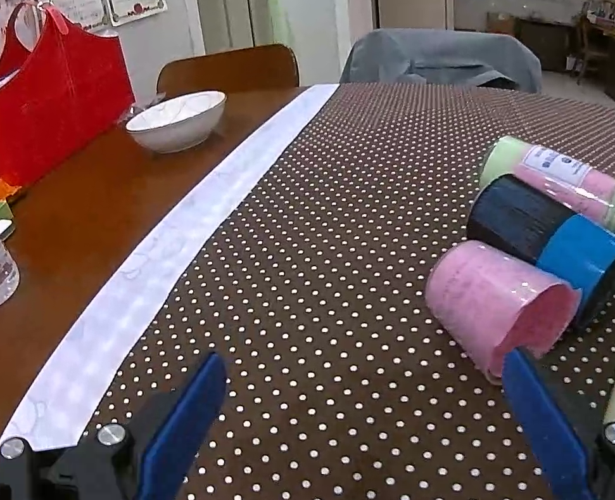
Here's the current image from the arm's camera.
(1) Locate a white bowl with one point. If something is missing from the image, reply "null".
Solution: (176, 129)
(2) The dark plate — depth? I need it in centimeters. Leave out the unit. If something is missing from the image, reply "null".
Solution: null
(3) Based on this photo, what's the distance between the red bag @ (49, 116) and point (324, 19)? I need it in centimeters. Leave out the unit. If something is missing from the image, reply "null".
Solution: 191.0
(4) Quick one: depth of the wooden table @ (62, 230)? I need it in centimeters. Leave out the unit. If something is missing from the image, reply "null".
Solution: 42.9
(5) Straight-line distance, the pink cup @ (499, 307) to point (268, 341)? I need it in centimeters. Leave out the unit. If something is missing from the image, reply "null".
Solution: 14.5
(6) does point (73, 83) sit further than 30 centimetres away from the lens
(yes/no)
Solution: Yes.
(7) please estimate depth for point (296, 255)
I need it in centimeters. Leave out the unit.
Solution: 31.7
